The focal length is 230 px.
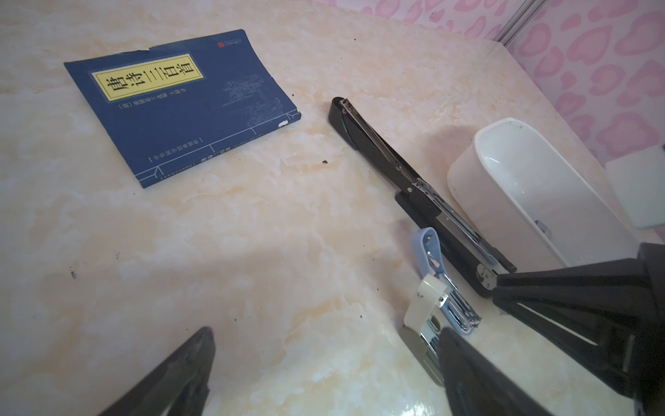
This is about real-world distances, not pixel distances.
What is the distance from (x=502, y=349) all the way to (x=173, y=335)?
0.312 m

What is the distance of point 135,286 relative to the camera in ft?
0.577

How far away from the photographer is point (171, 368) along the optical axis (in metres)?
0.072

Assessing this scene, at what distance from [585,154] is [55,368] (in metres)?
0.847

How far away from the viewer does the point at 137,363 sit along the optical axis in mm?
158

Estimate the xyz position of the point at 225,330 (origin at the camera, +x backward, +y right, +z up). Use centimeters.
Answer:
(-18.1, -7.6, -8.9)

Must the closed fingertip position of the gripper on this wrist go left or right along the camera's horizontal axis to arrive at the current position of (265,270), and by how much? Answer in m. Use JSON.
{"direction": "left", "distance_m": 0.051}

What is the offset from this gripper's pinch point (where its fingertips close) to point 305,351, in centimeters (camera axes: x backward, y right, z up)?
(-9.7, -1.4, -5.9)

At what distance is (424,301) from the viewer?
175mm

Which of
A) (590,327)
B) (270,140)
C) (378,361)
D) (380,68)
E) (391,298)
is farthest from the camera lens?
(380,68)

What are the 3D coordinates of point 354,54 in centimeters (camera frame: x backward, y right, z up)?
(-40.4, 5.4, 24.8)

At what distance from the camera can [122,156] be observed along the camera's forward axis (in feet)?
0.699

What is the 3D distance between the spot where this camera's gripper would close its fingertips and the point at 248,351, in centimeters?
11.5

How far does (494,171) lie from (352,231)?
29.1cm

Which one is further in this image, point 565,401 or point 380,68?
point 380,68

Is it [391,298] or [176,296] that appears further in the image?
[391,298]

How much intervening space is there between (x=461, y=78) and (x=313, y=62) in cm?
33.2

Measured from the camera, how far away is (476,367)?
7.1cm

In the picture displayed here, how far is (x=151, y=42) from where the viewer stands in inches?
11.11

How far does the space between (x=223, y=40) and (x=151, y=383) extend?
0.329 m

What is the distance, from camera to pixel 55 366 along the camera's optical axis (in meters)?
0.146

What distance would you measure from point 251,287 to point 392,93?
1.160ft

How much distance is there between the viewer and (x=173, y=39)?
29.5 centimetres

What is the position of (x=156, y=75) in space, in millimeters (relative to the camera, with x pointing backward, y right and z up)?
(-241, -173, 128)

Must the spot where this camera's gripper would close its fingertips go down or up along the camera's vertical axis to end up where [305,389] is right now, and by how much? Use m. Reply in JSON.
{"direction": "down", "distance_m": 0.080}

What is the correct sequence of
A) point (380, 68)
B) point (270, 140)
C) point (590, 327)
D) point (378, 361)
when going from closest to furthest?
point (590, 327) → point (378, 361) → point (270, 140) → point (380, 68)

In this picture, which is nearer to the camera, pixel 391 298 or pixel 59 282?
pixel 59 282
